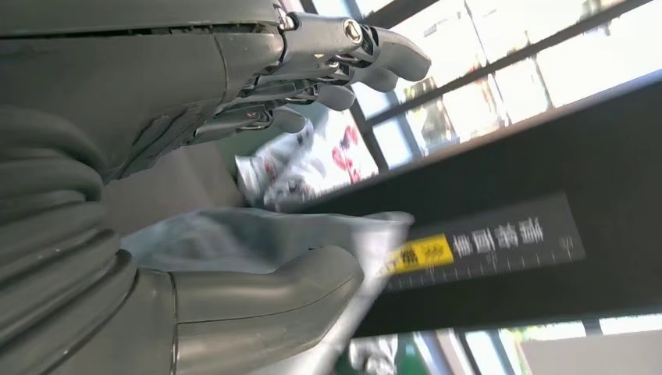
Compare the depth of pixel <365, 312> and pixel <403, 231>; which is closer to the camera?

pixel <403, 231>

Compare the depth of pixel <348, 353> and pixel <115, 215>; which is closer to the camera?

pixel <115, 215>

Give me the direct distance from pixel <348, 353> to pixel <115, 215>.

32.8 cm

